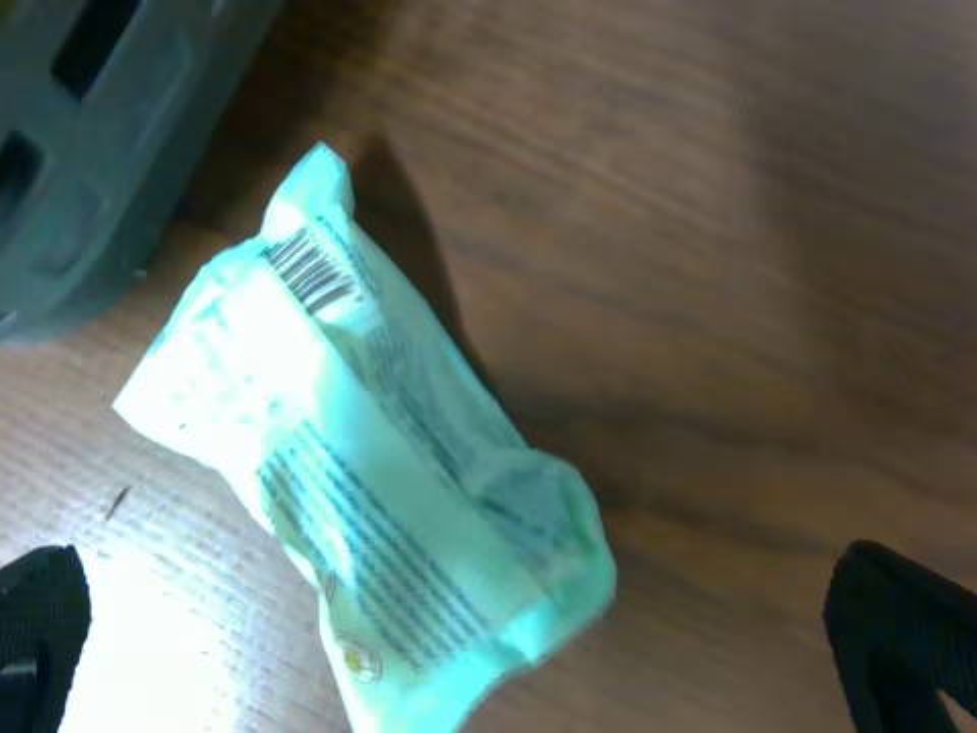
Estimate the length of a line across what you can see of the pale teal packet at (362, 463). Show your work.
Actual span ≈ 11.5 cm
Endpoints: (210, 263), (519, 671)
Span in pixels = √((519 − 210)² + (671 − 263)²) = 512 px
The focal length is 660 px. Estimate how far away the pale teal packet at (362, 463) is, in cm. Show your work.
Distance = focal length × actual span ÷ span in pixels = 660 × 11.5 ÷ 512 = 14.8 cm
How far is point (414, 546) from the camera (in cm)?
13.6
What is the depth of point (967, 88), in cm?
19.1
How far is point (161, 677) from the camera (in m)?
0.17
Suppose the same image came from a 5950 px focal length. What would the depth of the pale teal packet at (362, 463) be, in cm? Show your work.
Distance = focal length × actual span ÷ span in pixels = 5950 × 11.5 ÷ 512 = 133.6 cm
